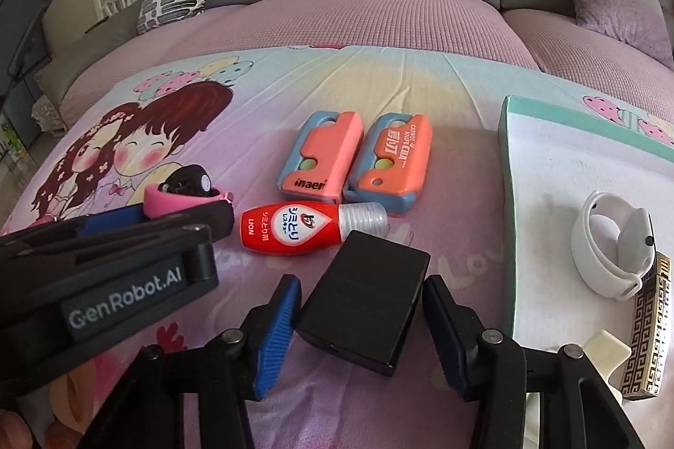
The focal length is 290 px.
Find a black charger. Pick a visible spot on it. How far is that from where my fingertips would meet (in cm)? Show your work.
Where the fingertips would meet: at (361, 285), depth ≈ 12.9 cm
Black charger: at (357, 315), depth ≈ 9.9 cm
Forward = object depth − fingertip depth = 9.9 − 12.9 = -3.0 cm
Right of the fingertips ≈ -0.2 cm
Down from the fingertips ≈ 0.3 cm
Straight-line distance = √(forward² + right² + down²) = √((-3.0)² + (-0.2)² + 0.3²) = 3.0 cm
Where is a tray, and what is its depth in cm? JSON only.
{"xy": [560, 155], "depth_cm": 16.8}
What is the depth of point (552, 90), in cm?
23.2
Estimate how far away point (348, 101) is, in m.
0.22
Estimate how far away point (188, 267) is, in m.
0.07
